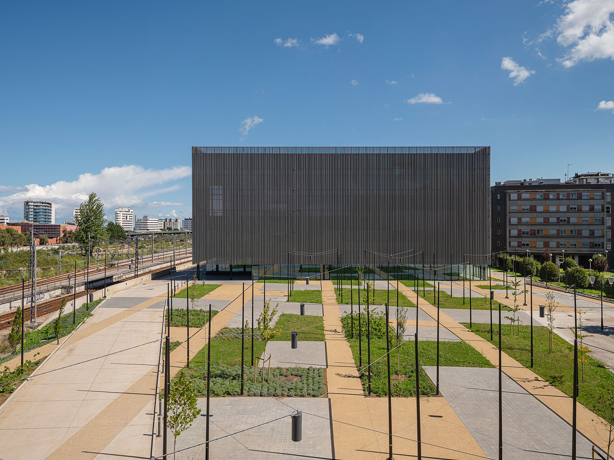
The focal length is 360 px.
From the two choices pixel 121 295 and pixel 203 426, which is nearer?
pixel 203 426

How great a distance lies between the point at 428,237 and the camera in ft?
150

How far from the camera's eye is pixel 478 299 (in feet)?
116

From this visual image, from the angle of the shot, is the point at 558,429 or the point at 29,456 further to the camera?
the point at 558,429

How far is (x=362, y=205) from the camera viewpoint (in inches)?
1822

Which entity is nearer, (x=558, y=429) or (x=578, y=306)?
(x=558, y=429)

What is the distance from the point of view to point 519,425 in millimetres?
12807

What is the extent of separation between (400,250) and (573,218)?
38533 millimetres

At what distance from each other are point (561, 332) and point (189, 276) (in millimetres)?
42580

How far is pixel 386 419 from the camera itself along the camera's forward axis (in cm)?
1317

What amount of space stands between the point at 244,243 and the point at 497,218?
168 ft

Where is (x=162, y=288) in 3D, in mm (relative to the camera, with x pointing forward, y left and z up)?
(41083, 16023, -6445)

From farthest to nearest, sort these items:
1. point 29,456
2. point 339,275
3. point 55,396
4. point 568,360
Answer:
point 339,275 > point 568,360 > point 55,396 > point 29,456

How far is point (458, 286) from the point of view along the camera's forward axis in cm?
4356

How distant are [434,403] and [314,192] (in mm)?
34515

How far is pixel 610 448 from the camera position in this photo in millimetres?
11577

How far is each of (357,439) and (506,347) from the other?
542 inches

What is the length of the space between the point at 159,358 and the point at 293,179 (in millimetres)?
36732

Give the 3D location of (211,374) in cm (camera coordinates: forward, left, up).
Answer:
(1746, 447, -686)

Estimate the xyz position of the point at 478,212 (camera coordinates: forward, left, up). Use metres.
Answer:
(45.75, -22.66, 2.30)

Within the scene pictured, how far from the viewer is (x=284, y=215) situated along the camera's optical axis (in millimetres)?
46593

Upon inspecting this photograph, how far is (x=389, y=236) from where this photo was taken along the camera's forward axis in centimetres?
4604

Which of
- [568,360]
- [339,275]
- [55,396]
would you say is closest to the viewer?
[55,396]
